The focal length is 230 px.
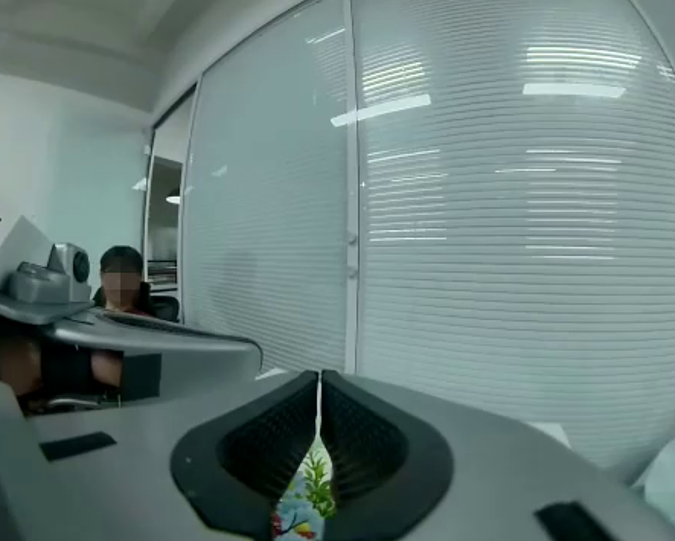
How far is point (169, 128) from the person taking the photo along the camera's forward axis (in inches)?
64.47

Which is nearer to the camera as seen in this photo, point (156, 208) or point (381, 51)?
point (381, 51)

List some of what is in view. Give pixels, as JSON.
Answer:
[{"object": "flower", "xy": [293, 524]}]

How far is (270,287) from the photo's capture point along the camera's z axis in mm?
863

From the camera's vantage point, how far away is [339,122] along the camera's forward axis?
2.268 feet

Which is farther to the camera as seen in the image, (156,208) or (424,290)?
(156,208)

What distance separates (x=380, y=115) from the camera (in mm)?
626

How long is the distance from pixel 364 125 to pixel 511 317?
0.684 metres

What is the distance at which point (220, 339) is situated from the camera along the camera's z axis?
106 mm

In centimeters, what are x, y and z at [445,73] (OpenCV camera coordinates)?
(32.7, -57.2, 51.9)

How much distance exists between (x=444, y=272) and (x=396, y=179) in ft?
0.946

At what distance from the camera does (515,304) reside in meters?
0.492

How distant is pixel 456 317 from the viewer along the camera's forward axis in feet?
1.860

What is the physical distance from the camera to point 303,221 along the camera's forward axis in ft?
2.542

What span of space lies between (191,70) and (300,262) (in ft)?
5.930

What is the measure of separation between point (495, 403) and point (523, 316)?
24.5 cm

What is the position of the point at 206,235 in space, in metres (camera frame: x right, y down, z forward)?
(-0.663, -0.175, 1.061)

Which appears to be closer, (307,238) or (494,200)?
(494,200)
